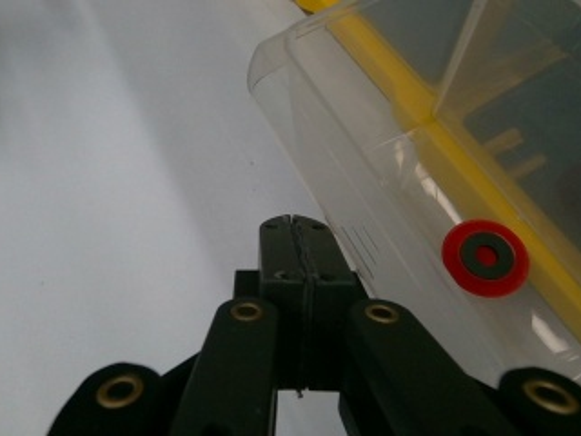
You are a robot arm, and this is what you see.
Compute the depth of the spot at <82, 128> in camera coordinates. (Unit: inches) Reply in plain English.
The spot at <82, 128> lies at roughly 9.0 inches from the camera.
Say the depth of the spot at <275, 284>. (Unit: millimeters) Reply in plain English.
From where the picture was taken, the spot at <275, 284> is about 81 millimeters away.
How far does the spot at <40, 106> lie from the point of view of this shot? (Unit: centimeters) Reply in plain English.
From the viewpoint of this photo, the spot at <40, 106> is 23.7 centimeters away.
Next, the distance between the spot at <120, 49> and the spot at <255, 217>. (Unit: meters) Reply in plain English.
The distance separating the spot at <120, 49> and the spot at <255, 217> is roughly 0.154 meters.
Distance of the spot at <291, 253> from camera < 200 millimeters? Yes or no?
yes
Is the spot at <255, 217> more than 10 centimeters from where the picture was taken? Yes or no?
yes
